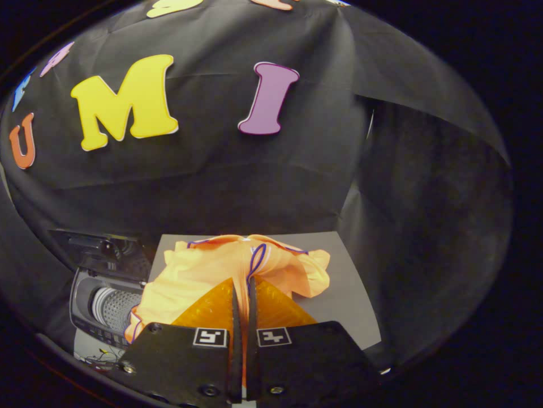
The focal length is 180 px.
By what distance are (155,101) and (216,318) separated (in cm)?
54.4

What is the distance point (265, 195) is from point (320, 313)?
50.1 cm

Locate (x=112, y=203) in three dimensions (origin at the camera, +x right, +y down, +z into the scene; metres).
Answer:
(-0.620, -0.004, 0.516)

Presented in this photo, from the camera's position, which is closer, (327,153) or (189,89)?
(189,89)

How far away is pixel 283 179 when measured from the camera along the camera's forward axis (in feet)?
2.070

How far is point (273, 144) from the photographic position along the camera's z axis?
0.547m

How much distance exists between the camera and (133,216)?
58.4 centimetres

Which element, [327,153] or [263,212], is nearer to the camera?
[327,153]

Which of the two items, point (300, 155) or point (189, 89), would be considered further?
point (300, 155)

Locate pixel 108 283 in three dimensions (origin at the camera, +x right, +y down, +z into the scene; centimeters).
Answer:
(-50.9, 29.7, 34.6)

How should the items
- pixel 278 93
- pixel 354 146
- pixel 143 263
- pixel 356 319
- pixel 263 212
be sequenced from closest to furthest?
pixel 356 319 < pixel 143 263 < pixel 278 93 < pixel 354 146 < pixel 263 212

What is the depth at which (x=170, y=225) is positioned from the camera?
654mm

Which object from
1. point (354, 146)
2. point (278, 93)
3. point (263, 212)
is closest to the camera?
point (278, 93)

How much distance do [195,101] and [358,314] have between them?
0.661m

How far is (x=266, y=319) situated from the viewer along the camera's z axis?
7.7 cm

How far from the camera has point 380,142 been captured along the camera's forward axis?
0.469 meters

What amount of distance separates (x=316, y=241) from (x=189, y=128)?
1.545ft

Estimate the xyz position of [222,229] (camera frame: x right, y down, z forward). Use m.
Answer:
(-0.201, 0.119, 0.721)

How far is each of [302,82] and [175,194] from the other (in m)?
0.601

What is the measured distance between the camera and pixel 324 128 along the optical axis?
51.6cm

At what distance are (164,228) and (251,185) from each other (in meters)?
0.418

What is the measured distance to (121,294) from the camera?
0.385 m

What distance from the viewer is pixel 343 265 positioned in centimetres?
31.0
